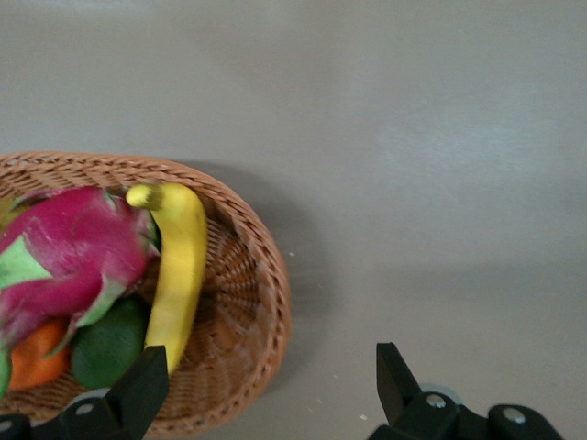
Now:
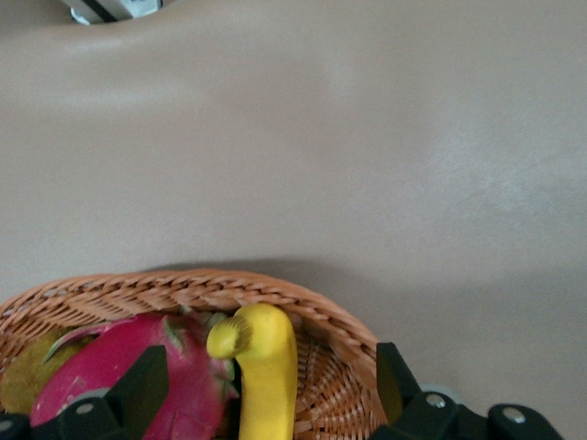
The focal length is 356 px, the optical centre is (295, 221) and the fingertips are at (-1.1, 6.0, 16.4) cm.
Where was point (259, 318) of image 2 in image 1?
[170, 189]
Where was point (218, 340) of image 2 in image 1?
[135, 193]
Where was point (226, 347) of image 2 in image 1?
[140, 199]
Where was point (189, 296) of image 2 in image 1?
[126, 175]
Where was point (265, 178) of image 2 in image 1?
[202, 95]
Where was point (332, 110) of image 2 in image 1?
[263, 44]
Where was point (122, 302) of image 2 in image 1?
[73, 177]
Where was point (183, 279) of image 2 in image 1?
[122, 161]
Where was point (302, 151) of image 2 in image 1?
[234, 76]
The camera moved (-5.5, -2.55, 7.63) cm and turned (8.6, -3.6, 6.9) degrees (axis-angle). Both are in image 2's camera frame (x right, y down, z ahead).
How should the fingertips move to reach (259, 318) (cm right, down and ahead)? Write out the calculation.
Same point in image 1: (170, 189)
Lens distortion: small
With the camera's turn undone = (170, 189) rotated by (-8.6, 3.6, -6.9) degrees = (195, 256)
Shift in x = 195 − 259 = -64 px
Pixels from centre = 195 − 295 = -100 px
Depth = (focal length × move right − pixels from centre × move ahead) ÷ shift = (356 × (-5.5) − (-100) × 7.63) ÷ (-64) = (-1958 − (-763)) ÷ (-64) = -1195 ÷ (-64) = 18.7 cm
Right of the camera = (x − centre x) × depth ÷ focal length = (259 − 295) × 18.7 ÷ 356 = -1.9 cm
Down from the camera = (y − centre y) × depth ÷ focal length = (318 − 221) × 18.7 ÷ 356 = 5.1 cm
Offset = (right, down, depth) − fingertips = (-1.9, 5.1, 18.7) − (-1.1, 6.0, 16.4) = (-0.8, -0.9, 2.3) cm
Between the fingers? no
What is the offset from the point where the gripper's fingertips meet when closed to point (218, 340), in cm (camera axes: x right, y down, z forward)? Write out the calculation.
Same point in image 1: (135, 193)
Lens distortion: small
With the camera's turn undone = (135, 193) rotated by (-8.6, 3.6, -6.9) degrees = (162, 264)
Shift in y = 264 − 340 = -76 px
Pixels from centre = 264 − 221 = 43 px
Depth = (focal length × move down − pixels from centre × move ahead) ÷ shift = (356 × (-2.55) − 43 × 7.63) ÷ (-76) = (-907.8 − 328.09) ÷ (-76) = -1235.89 ÷ (-76) = 16.3 cm
Right of the camera = (x − centre x) × depth ÷ focal length = (218 − 295) × 16.3 ÷ 356 = -3.5 cm
Down from the camera = (y − centre y) × depth ÷ focal length = (340 − 221) × 16.3 ÷ 356 = 5.4 cm
Offset = (right, down, depth) − fingertips = (-3.5, 5.4, 16.3) − (-1.1, 6.0, 16.4) = (-2.4, -0.6, -0.1) cm
Between the fingers? maybe
